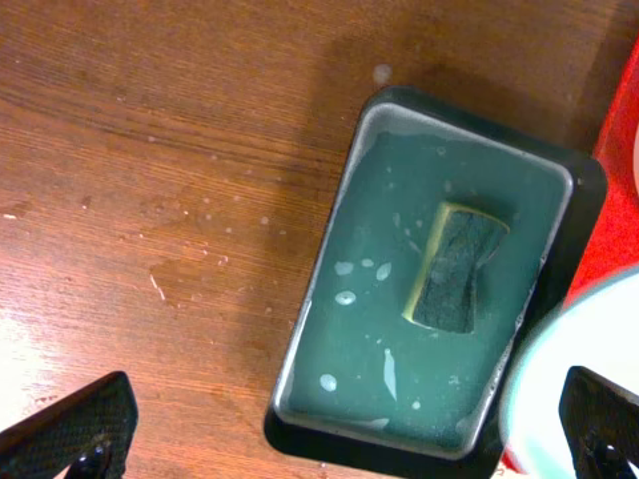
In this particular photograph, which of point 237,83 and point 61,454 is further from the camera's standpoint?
point 237,83

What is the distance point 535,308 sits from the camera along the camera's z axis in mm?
331

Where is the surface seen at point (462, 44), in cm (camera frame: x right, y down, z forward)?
(10.8, -14.7, 31.6)

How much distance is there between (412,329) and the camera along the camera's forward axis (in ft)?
1.11

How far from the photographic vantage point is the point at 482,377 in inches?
13.70

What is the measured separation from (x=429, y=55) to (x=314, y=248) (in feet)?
0.55

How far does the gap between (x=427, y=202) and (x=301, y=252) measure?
10.3 cm

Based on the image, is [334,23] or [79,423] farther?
[334,23]

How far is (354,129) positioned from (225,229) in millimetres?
121

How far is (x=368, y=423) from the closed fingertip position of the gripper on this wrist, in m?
0.28

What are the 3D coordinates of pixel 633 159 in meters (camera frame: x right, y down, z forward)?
(0.257, -0.066, 0.333)

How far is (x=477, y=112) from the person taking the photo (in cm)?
32.3

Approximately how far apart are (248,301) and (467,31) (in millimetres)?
263

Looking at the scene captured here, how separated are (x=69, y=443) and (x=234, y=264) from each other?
0.26m

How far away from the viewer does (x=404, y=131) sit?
314mm

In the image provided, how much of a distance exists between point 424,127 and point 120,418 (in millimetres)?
279

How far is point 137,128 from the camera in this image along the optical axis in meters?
0.32

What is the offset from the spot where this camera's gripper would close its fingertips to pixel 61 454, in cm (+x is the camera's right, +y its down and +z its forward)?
(-5.0, 0.2, -2.0)

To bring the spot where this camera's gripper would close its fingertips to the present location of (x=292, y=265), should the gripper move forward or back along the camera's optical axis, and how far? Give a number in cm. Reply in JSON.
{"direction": "forward", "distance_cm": 24.0}

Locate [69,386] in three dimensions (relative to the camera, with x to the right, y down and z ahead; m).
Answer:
(-0.189, 0.112, 0.342)

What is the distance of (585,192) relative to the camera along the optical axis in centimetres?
31.2

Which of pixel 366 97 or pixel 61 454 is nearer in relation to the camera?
pixel 61 454

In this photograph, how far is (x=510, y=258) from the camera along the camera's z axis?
332 mm

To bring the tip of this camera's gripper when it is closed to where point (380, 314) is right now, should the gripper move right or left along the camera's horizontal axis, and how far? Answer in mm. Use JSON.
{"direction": "right", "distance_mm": 41}

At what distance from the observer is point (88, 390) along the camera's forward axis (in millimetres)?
85
